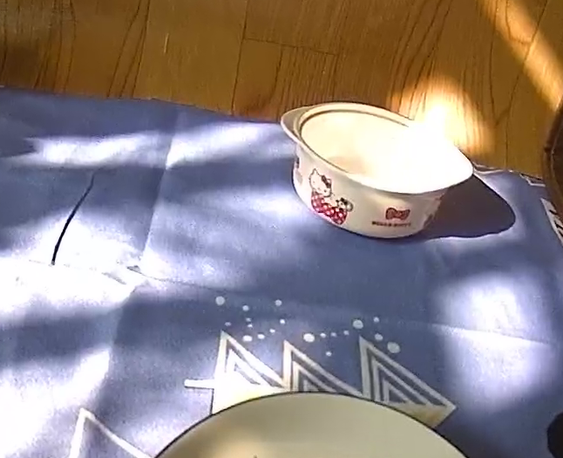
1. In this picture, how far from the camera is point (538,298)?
around 45.4 centimeters
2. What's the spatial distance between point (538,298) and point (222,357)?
around 24.5 centimeters
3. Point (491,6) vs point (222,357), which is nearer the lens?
point (222,357)
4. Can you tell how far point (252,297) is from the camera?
around 40.1 centimeters
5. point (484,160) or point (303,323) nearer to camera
point (303,323)
